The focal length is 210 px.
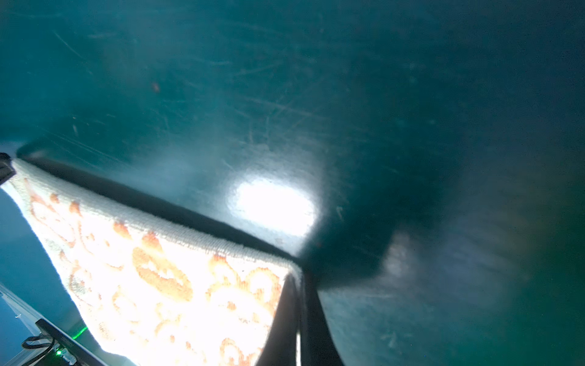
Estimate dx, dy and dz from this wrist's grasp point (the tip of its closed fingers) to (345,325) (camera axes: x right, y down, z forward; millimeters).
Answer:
(25, 18, 2)

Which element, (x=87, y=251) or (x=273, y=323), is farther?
(x=87, y=251)

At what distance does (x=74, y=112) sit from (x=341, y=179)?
14.0 cm

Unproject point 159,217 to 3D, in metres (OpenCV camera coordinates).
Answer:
(-0.075, 0.024, 0.115)

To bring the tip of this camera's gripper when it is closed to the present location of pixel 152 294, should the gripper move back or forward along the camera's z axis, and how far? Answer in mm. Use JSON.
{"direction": "forward", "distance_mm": 38}

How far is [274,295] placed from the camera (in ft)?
0.314

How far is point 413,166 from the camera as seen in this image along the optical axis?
2.33 inches

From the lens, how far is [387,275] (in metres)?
0.077

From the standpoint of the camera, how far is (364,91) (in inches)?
2.21

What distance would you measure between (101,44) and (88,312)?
0.706 feet

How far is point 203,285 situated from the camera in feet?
0.361

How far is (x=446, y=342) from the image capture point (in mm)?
80

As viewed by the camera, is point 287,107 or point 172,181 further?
point 172,181

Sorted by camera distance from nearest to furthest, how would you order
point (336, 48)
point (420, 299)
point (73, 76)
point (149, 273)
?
point (336, 48) → point (420, 299) → point (73, 76) → point (149, 273)

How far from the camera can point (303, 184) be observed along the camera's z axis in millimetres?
75

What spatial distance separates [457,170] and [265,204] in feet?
0.212

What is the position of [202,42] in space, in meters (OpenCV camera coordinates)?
(-0.030, -0.040, 0.068)

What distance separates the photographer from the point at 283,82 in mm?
63

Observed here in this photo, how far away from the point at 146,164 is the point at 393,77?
11.3cm

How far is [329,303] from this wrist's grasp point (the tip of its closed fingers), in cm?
1.9

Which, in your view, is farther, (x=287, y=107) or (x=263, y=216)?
(x=263, y=216)

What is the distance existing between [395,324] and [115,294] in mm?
187

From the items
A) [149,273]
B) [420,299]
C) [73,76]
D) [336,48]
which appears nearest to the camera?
[336,48]

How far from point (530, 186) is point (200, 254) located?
122 mm

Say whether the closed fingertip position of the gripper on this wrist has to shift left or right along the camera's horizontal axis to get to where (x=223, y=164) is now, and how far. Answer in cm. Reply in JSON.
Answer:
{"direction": "left", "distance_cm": 2.8}

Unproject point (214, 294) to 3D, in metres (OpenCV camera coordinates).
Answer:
(-0.042, 0.061, 0.110)

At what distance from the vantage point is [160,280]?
0.123m
